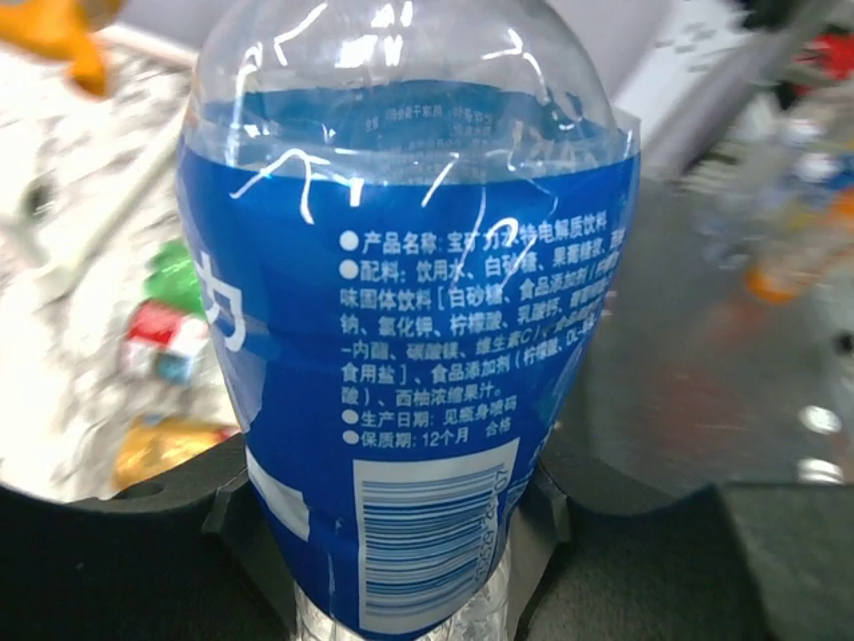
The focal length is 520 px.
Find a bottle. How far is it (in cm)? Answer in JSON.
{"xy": [407, 172], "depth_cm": 5.4}
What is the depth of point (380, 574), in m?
0.079
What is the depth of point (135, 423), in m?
0.401
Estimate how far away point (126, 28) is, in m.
0.671
